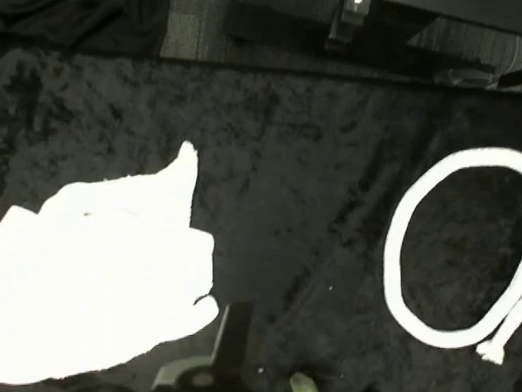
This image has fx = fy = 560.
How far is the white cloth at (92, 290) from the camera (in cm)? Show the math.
Physical span ≈ 15.6 cm
Endpoints: (57, 193), (118, 363)
Apparent span = sqrt((118 - 57)^2 + (363 - 193)^2) = 181 px
Depth = focal length * physical span / apparent span = 560 * 15.6 / 181 = 48.3 cm
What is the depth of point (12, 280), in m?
0.473
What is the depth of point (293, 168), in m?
0.479
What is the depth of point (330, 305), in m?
0.502
